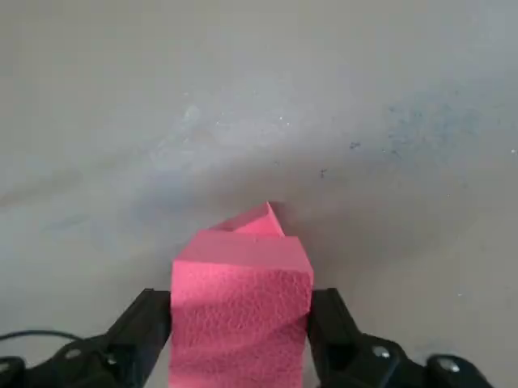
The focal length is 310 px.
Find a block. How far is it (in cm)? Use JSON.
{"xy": [241, 282], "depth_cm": 12.2}
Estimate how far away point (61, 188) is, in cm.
24.2
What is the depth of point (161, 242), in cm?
24.9
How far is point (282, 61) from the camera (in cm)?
23.5
